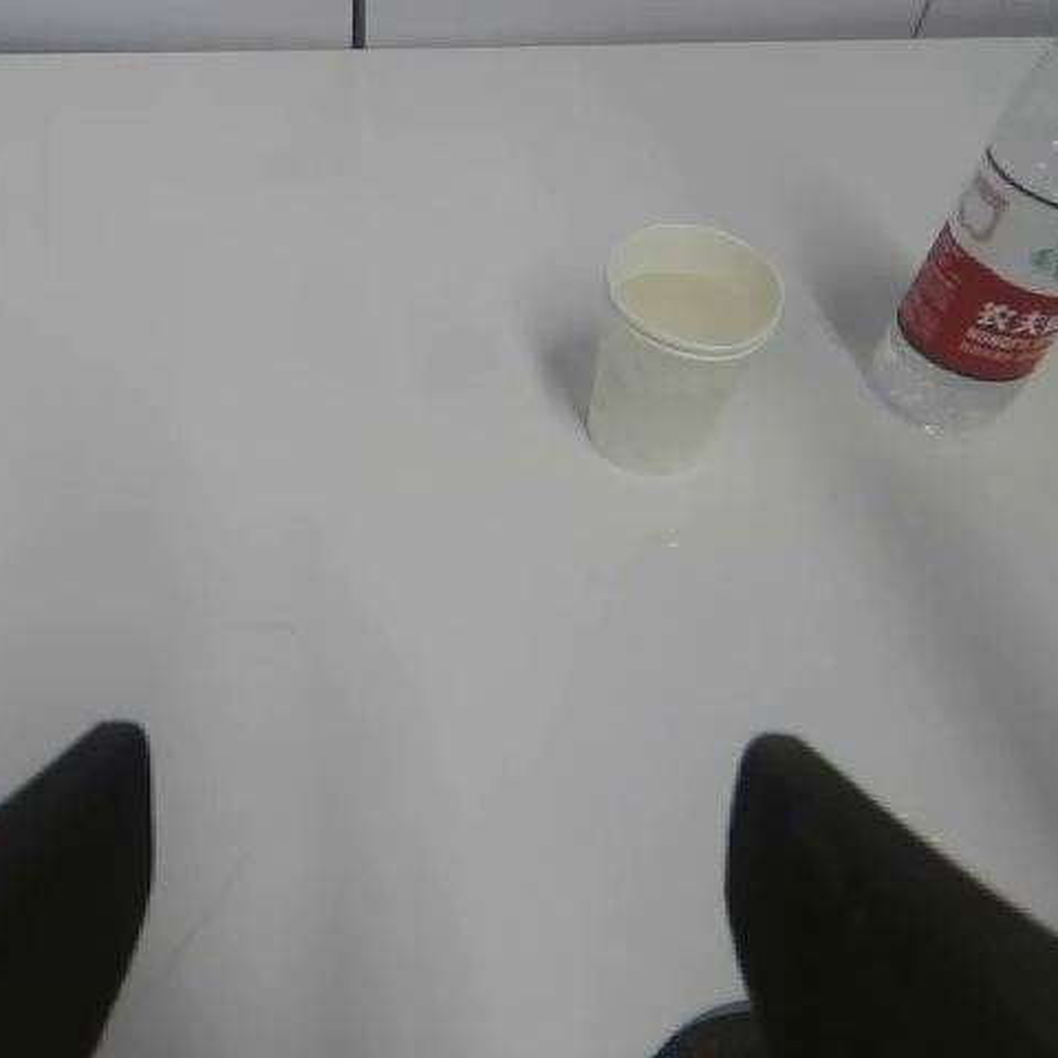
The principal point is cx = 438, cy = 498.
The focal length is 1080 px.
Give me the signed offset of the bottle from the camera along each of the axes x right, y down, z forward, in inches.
(8.9, -4.2, 15.9)

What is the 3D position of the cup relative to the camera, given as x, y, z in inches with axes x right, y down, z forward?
(4.0, -3.0, 16.9)

